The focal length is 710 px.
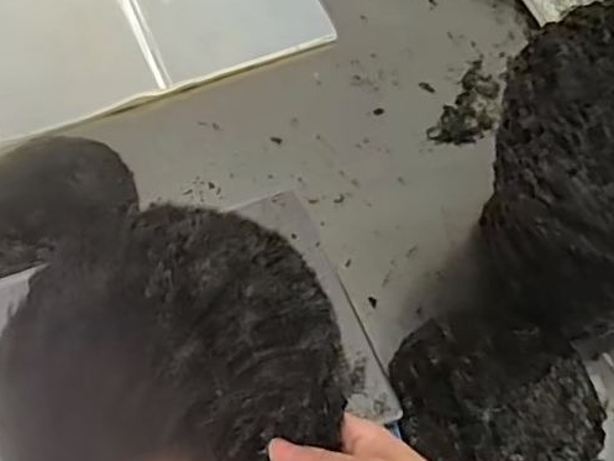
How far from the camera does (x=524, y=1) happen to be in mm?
1066

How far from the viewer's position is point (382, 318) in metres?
0.813

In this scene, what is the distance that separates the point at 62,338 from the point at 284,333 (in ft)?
0.425

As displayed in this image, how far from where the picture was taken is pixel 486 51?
1.010 metres

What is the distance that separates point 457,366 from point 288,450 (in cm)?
37.5

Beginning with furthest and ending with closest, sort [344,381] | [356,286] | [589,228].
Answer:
1. [356,286]
2. [589,228]
3. [344,381]

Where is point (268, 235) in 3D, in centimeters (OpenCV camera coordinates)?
(-2.3, 0.3, 41.2)

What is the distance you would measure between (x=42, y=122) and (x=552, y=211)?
67.2 centimetres

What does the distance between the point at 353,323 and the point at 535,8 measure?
0.668 meters

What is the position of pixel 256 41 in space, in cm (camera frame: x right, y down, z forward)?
(-7.6, -27.3, 101.8)

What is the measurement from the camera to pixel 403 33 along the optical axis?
3.335 feet

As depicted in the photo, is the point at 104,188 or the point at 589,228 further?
the point at 104,188

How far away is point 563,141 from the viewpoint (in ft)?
1.675

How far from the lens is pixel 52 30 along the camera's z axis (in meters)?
0.951

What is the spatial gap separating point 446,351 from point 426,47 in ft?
1.558

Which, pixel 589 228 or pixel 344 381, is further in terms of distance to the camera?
pixel 589 228

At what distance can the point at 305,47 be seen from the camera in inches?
38.48

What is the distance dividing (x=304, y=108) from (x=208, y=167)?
5.97 inches

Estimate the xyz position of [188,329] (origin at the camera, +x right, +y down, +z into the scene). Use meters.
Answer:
(-0.068, 0.056, 0.400)

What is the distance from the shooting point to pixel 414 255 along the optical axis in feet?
2.807

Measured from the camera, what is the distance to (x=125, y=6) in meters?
1.001

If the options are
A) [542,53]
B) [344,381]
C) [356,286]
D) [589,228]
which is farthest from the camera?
[356,286]

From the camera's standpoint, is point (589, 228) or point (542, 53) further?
point (542, 53)
